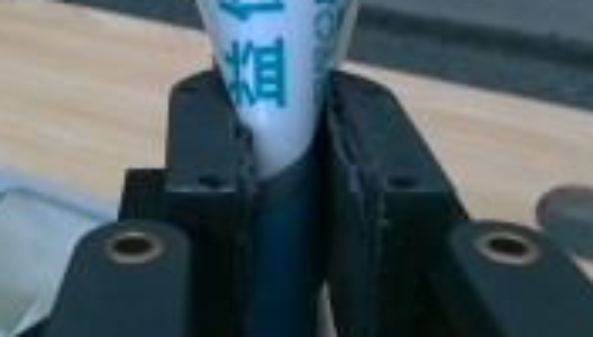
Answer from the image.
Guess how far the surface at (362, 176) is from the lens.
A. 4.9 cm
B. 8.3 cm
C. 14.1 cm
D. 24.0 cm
B
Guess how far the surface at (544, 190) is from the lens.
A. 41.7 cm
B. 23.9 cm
A
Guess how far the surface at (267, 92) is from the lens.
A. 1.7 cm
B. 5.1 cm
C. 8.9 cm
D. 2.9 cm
C
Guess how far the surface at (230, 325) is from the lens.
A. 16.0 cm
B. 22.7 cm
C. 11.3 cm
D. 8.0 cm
D
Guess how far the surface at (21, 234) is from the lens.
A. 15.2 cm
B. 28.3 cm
B
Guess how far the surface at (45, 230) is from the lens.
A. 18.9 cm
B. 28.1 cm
B
